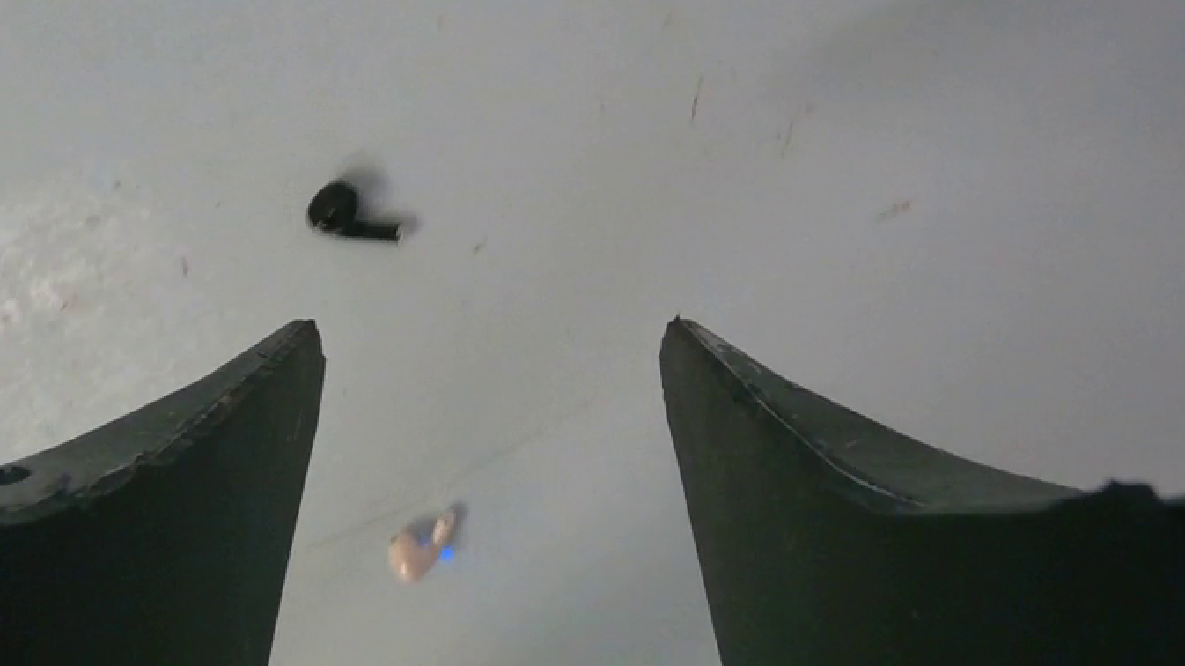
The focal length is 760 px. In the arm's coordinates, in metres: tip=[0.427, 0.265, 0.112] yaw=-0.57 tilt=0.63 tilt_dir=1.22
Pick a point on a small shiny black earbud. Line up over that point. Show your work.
Small shiny black earbud: at (335, 212)
Spot straight below the gripper: (539, 220)
Error right in the picture ≈ -0.066 m
Error up in the picture ≈ 0.001 m
Picture right, in the arm's axes = (cos(yaw), sin(yaw)) = (cos(-0.57), sin(-0.57)) = (0.842, -0.540)
Picture up, in the arm's axes = (-sin(yaw), cos(yaw)) = (0.540, 0.842)
Move = error right × picture right + error up × picture up = -0.066 × (0.842, -0.540) + 0.001 × (0.540, 0.842) = (-0.055, 0.036) m
New position = tip + move = (0.427, 0.265) + (-0.055, 0.036) = (0.372, 0.301) m
Length of the move = √((-0.055)² + 0.036²) = 0.066 m
Already lined up (within 0.02 m)? 0.066 ≥ 0.02, so no
